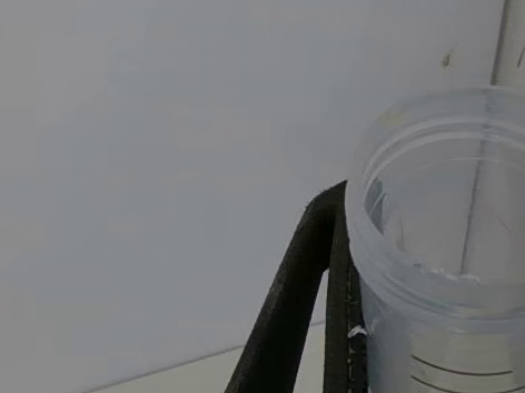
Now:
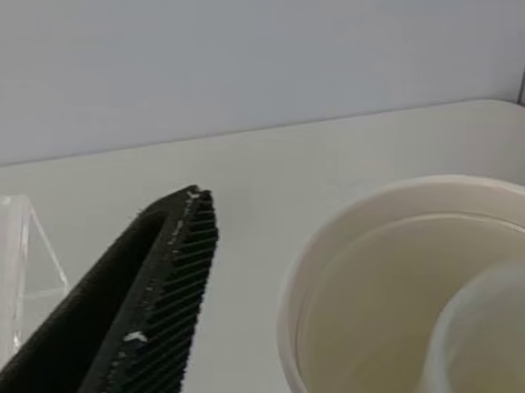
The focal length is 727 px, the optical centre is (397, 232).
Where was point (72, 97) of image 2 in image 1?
out of view
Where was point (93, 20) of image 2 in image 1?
out of view
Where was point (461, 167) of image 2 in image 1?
hidden
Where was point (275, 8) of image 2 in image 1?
[193, 263]
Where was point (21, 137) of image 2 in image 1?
out of view
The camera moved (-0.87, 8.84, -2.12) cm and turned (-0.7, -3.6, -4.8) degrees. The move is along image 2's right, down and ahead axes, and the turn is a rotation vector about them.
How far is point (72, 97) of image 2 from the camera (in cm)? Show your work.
Same point in image 1: out of view, so can't triangulate
Estimated depth ≈ 28.2 cm
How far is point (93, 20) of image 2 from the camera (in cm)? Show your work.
Same point in image 1: out of view, so can't triangulate
Estimated depth ≈ 26.1 cm
